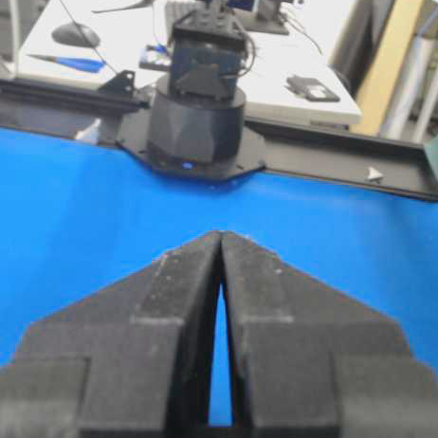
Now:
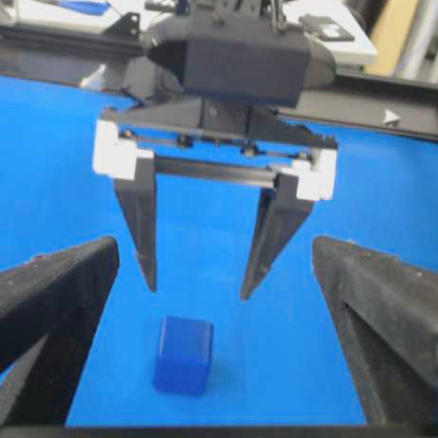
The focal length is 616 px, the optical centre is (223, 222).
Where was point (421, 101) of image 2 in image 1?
[404, 160]
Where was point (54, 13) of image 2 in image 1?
[51, 69]
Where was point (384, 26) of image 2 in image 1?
[369, 86]
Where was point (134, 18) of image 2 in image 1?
[129, 76]
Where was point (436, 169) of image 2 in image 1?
[418, 224]
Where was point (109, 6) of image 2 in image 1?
[105, 63]
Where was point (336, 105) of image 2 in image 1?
[321, 162]
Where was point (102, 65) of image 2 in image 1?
[98, 120]
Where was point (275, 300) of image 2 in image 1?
hidden
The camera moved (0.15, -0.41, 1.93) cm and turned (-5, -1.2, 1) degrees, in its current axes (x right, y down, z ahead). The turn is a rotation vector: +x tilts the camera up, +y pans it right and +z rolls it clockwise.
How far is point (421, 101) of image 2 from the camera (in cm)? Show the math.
Match in image 1: (404, 160)
Lens distortion: small
Without the rotation = (404, 160) rotated by (5, 1.2, -1) degrees = (419, 101)
Disparity in x = 419 - 421 = -2 px, too small to triangulate
Depth by eye ≈ 93.7 cm
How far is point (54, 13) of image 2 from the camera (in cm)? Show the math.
Match in image 1: (51, 69)
Lens distortion: small
Without the rotation = (51, 69) rotated by (5, 1.2, -1) degrees = (57, 15)
Disparity in x = 57 - 54 = 3 px, too small to triangulate
Depth by eye ≈ 107.5 cm
